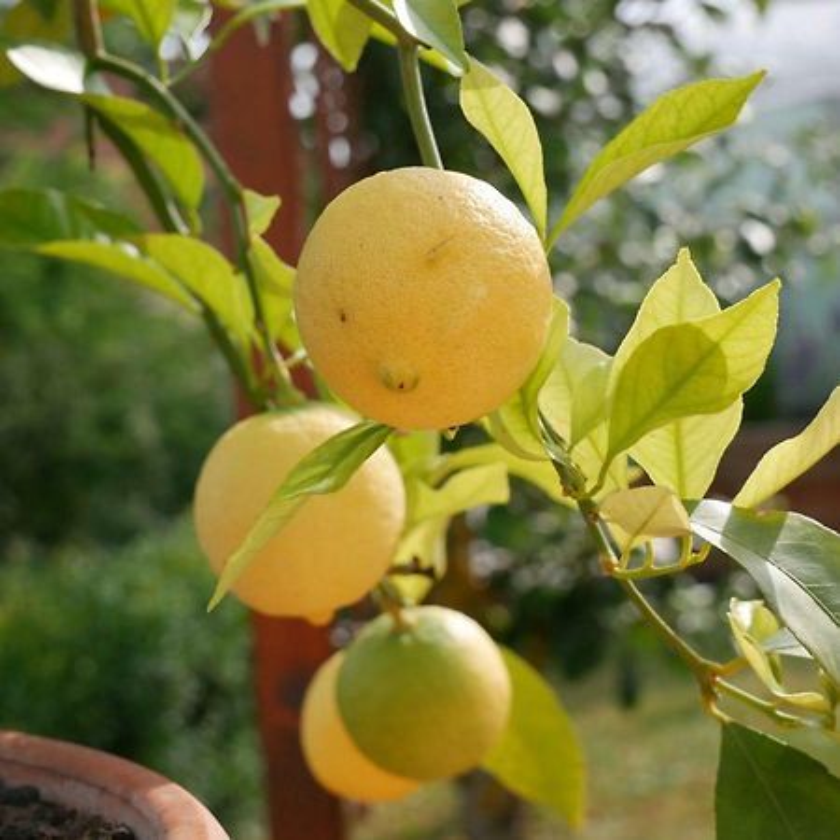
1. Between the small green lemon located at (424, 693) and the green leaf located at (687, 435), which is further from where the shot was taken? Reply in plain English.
In this photo, of the green leaf located at (687, 435) and the small green lemon located at (424, 693), the more distant one is the small green lemon.
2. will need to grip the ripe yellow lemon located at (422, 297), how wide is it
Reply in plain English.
The width across the ripe yellow lemon located at (422, 297) works out to 2.5 inches.
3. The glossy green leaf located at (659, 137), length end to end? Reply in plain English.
Lengthwise, the glossy green leaf located at (659, 137) comes in at around 2.7 inches.
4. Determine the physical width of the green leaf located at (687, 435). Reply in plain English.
The green leaf located at (687, 435) has a width of 1.3 inches.
